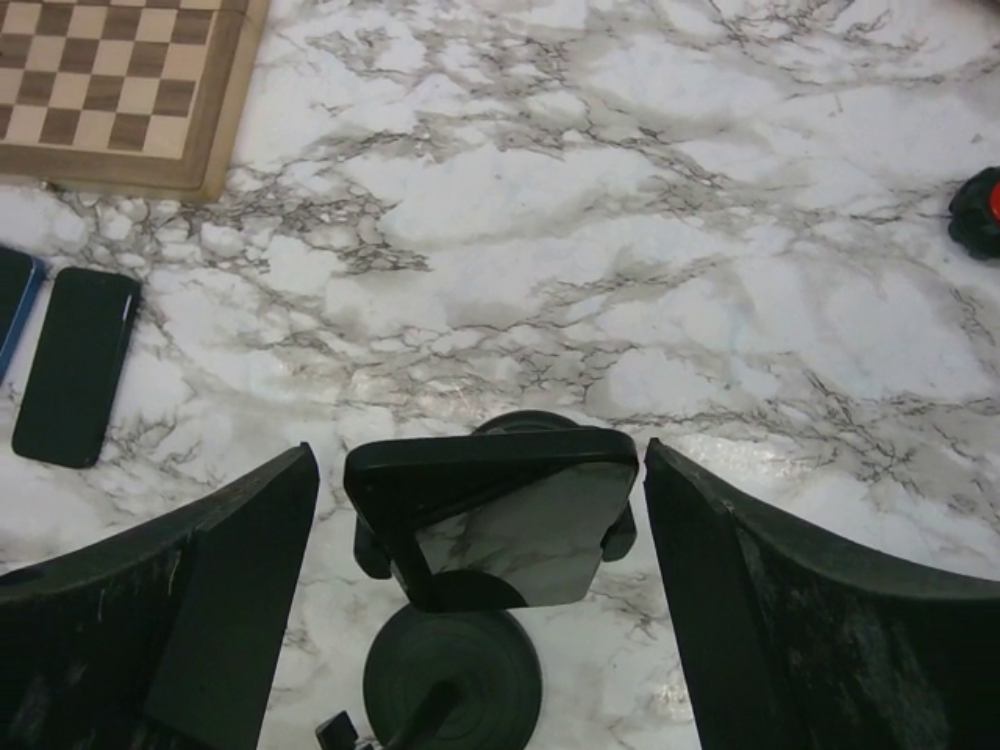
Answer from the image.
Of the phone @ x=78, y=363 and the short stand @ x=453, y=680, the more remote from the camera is the phone.
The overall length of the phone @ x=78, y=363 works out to 15 cm.
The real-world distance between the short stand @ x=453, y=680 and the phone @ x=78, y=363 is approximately 36 cm.
